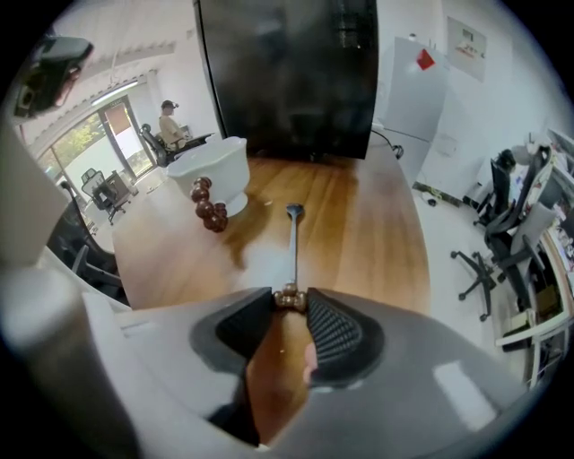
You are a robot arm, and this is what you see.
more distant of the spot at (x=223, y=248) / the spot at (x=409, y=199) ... The spot at (x=409, y=199)
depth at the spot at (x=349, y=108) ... 170 mm
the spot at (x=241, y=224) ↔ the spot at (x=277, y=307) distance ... 110 mm
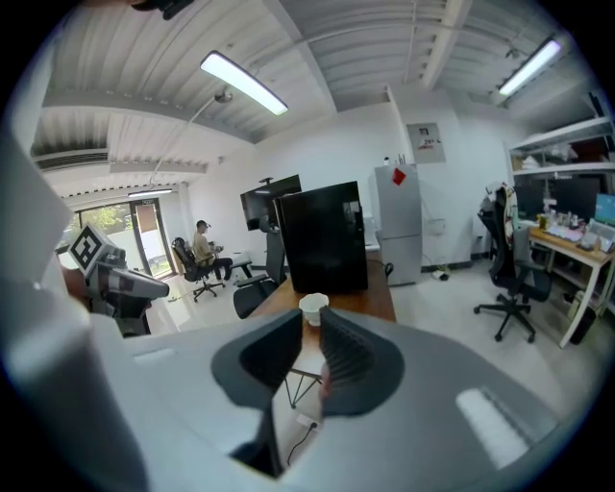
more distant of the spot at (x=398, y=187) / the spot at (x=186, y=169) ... The spot at (x=186, y=169)
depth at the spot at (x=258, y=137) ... 2456 mm
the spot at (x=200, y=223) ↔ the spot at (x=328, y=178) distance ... 2549 mm
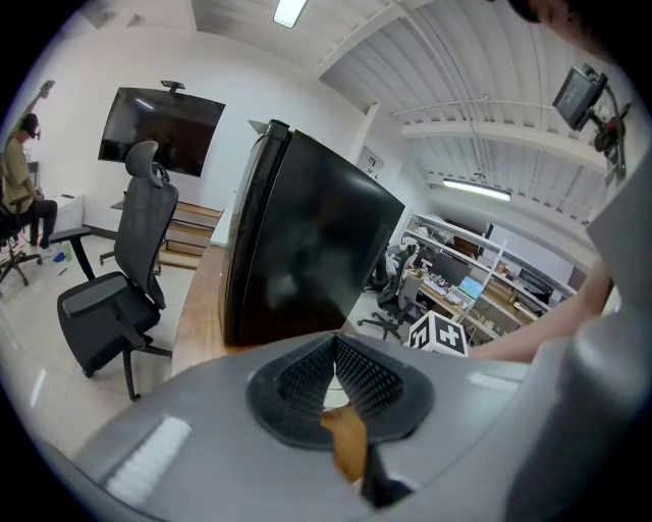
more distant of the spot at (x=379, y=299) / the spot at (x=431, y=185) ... The spot at (x=431, y=185)
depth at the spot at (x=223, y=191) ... 1439 mm
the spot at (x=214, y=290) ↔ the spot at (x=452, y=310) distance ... 2215 mm
